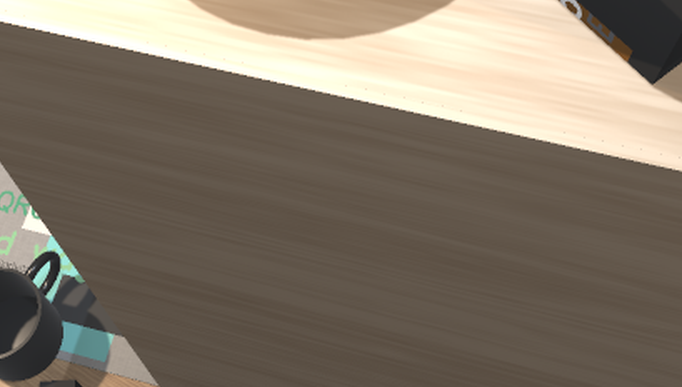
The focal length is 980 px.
**How much larger is the depth of the surface at (44,359) than that of the surface at (144,216)?**
~463 mm.

**How much larger is the depth of the surface at (145,272) than that of the surface at (604,17)?**
~233 mm.

**How much larger is the depth of the surface at (45,382) than that of the surface at (441,104)?**
~594 mm.

**I'd like the distance from the camera to the surface at (517,122).**
~290 mm.

